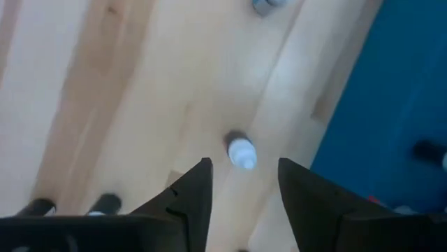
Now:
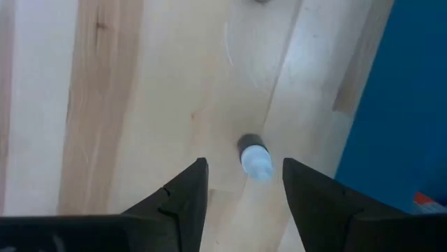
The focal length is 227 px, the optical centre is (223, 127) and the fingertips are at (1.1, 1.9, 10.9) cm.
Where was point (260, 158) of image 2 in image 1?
[247, 152]
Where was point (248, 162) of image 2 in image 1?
[234, 154]
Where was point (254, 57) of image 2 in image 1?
[248, 62]
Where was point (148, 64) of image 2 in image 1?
[151, 54]
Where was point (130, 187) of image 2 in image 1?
[114, 172]
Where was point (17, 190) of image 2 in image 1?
out of view
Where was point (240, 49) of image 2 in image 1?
[237, 53]
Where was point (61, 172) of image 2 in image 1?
[43, 153]
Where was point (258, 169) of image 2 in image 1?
[244, 161]
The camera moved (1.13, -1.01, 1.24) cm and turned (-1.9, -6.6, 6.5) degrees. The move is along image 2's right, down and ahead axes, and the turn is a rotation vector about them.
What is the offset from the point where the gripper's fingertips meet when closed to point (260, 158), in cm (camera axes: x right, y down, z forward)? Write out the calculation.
In image 1: (247, 152)
Lens distortion: small
With the camera's turn undone = (247, 152) rotated by (1.9, 6.6, -6.5) degrees = (276, 140)
Parallax in y = 140 - 158 = -18 px
Pixels from centre = 140 - 127 = 13 px
Depth = (focal length * move down - pixels from centre * move ahead) / parallax = (227 * (-1.01) - 13 * 1.24) / (-18) = (-229.27 - 16.12) / (-18) = -245.39 / (-18) = 13.6 cm
Right of the camera = (x - centre x) * depth / focal length = (260 - 223) * 13.6 / 227 = 2.2 cm
Down from the camera = (y - centre y) * depth / focal length = (158 - 127) * 13.6 / 227 = 1.9 cm
From the fingertips = (right, down, depth) - fingertips = (2.2, 1.9, 13.6) - (1.1, 1.9, 10.9) = (1.1, 0.0, 2.7) cm
Would closing now pinch that exact spot? no
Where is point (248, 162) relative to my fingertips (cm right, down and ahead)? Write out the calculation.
In image 1: (234, 154)
Lens distortion: small
With the camera's turn undone = (234, 154) rotated by (1.9, 6.6, -6.5) degrees = (263, 144)
Parallax in y = 144 - 162 = -18 px
Pixels from centre = 144 - 127 = 17 px
Depth = (focal length * move down - pixels from centre * move ahead) / parallax = (227 * (-1.01) - 17 * 1.24) / (-18) = (-229.27 - 21.08) / (-18) = -250.35 / (-18) = 13.9 cm
Right of the camera = (x - centre x) * depth / focal length = (248 - 223) * 13.9 / 227 = 1.5 cm
Down from the camera = (y - centre y) * depth / focal length = (162 - 127) * 13.9 / 227 = 2.1 cm
From the fingertips = (right, down, depth) - fingertips = (1.5, 2.1, 13.9) - (1.1, 1.9, 10.9) = (0.4, 0.2, 3.0) cm
Would closing now pinch that exact spot? no
